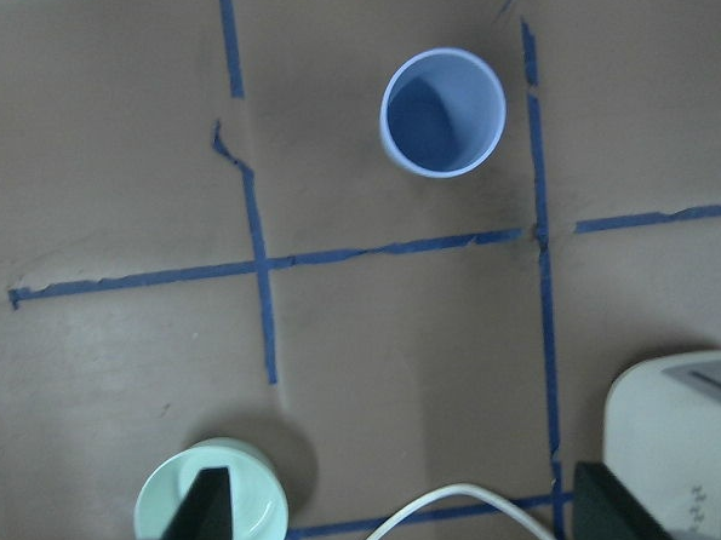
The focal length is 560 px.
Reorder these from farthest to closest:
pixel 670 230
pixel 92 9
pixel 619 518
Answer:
pixel 670 230
pixel 92 9
pixel 619 518

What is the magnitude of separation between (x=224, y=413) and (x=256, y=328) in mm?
78

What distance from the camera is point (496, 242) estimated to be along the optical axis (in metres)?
0.47

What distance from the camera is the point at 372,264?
18.25 inches

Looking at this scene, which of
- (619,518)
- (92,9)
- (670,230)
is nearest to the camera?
(619,518)

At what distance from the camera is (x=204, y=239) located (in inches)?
17.92

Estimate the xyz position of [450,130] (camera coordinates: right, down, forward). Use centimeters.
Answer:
(7.1, -11.1, 44.4)

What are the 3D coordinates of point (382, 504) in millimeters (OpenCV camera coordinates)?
(19, 205, 490)

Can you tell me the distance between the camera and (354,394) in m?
0.48

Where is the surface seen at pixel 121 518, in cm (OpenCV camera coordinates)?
(-20.6, 21.5, 48.2)

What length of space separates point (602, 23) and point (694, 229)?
7.38 inches

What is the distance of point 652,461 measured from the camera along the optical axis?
1.551ft

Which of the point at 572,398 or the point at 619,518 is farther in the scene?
the point at 572,398

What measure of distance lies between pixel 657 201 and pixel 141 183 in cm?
42.4

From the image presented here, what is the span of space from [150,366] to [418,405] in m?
0.23

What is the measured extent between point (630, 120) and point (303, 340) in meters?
0.33

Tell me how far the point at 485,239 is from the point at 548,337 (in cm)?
10.1

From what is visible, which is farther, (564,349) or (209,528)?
(564,349)

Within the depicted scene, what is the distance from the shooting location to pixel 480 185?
46.0cm

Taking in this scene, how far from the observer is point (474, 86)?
0.37m

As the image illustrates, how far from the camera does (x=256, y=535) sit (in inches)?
18.75

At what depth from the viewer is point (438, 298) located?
469 millimetres

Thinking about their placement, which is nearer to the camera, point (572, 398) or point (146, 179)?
point (146, 179)
